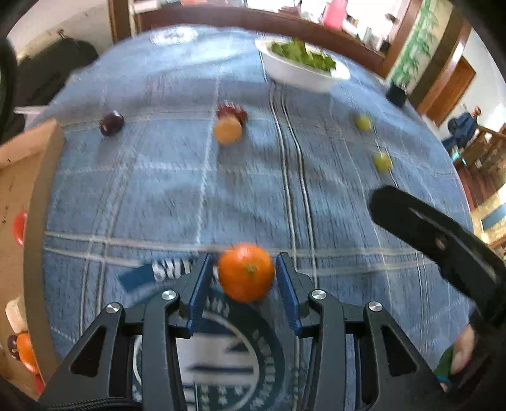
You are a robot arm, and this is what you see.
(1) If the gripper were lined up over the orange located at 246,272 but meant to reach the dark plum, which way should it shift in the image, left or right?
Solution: Left.
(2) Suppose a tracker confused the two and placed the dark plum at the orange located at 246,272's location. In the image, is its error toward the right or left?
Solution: Right.
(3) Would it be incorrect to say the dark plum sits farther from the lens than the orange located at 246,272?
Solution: No.
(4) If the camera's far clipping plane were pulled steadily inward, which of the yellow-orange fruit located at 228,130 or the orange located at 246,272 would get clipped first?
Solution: The yellow-orange fruit.
